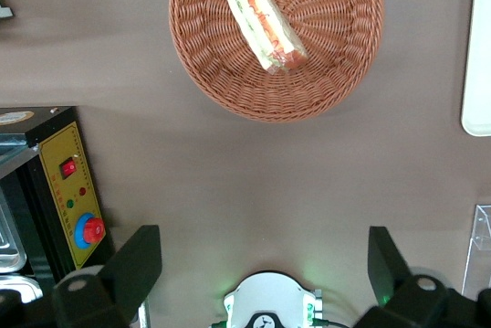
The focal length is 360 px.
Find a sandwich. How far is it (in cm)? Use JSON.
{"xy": [271, 39], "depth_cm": 43.1}
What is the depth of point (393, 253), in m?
0.123
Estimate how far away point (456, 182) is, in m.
0.633
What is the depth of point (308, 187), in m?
0.641
